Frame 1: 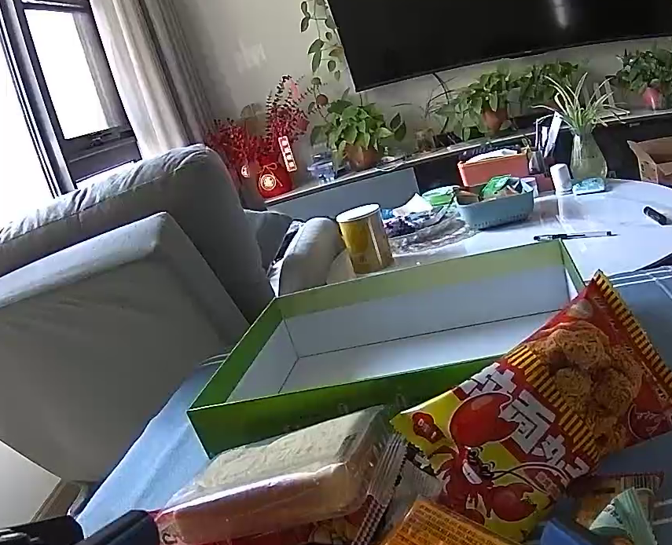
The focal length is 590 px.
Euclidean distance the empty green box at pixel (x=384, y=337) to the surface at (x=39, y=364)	0.513 m
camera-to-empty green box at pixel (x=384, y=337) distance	0.550 m
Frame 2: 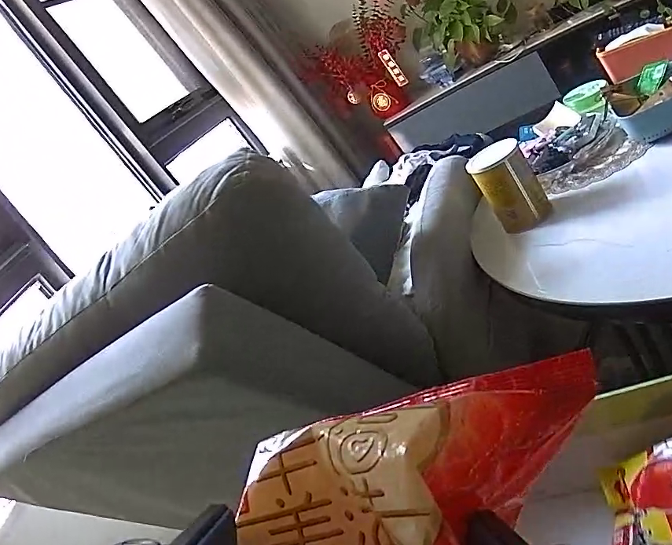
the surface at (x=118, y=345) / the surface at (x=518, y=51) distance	1.916 m
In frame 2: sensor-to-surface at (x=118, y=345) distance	0.518 m
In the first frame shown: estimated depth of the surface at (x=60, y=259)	0.694 m
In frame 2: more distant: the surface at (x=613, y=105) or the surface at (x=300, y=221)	the surface at (x=613, y=105)
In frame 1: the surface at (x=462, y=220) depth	1.229 m
